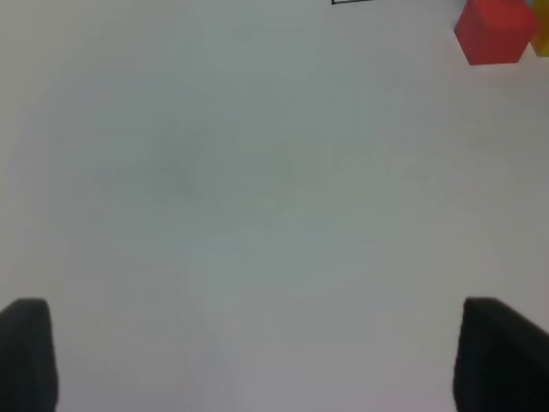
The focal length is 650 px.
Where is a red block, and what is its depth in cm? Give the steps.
Pixel: (497, 23)
Edges: (455, 29), (536, 26)
Size in pixels = sqrt((536 - 455)^2 + (29 - 26)^2) = 81 px
Actual size ≈ 5.8 cm
Distance from the camera = focal length * actual size / size in pixels = 650 * 5.8 / 81 = 46.5 cm
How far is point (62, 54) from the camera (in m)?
0.493
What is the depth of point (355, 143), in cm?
45.1
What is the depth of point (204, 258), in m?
0.394
